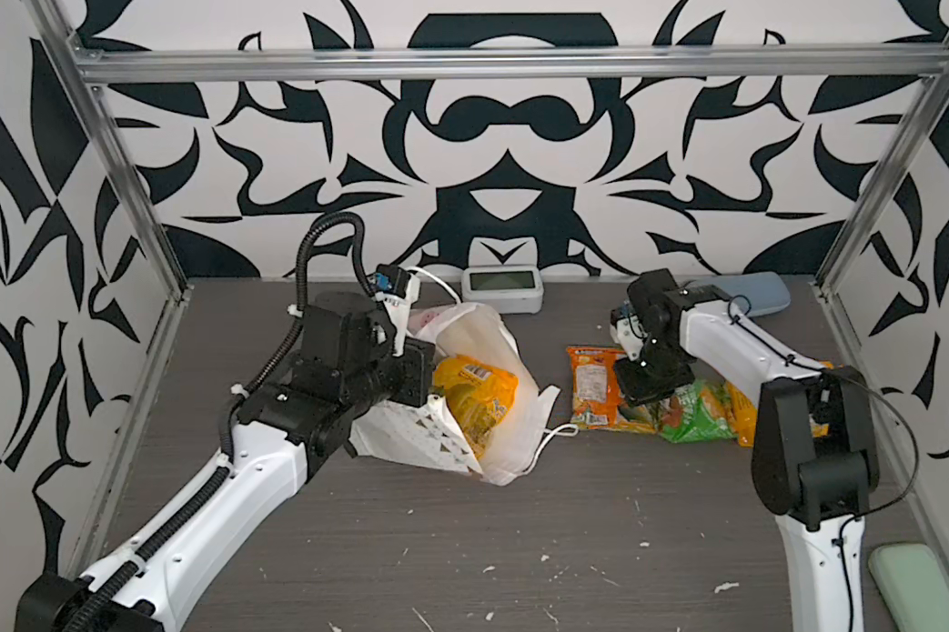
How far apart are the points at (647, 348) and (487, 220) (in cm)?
40.7
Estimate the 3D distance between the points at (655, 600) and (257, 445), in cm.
57.2
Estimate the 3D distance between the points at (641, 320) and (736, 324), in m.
0.184
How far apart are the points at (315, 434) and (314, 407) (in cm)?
2.4
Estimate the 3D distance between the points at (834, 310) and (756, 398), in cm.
71.2
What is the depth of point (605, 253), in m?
1.242
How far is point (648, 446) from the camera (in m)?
1.019
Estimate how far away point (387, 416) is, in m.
0.853
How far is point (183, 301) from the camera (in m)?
1.243
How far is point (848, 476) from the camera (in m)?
0.626
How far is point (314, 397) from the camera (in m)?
0.625
